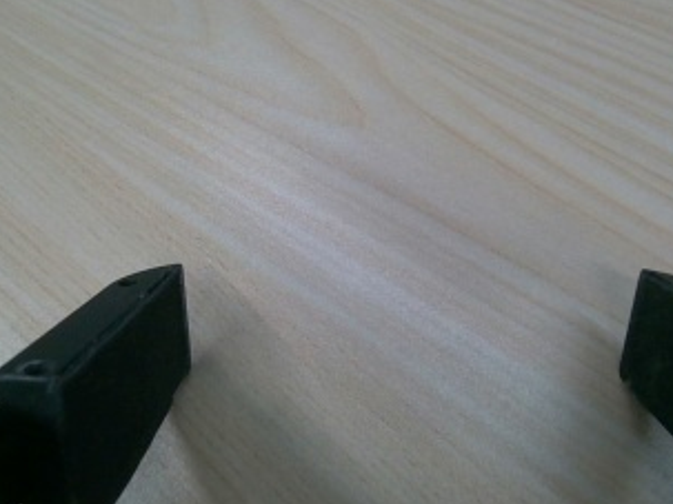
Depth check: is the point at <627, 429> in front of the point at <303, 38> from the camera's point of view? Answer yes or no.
yes
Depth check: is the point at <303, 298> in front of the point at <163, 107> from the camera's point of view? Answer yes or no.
yes
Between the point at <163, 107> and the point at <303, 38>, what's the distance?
4.6 cm
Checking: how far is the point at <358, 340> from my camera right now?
10.1 cm
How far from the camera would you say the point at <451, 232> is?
11.3 cm
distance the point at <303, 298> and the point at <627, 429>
7.0 cm
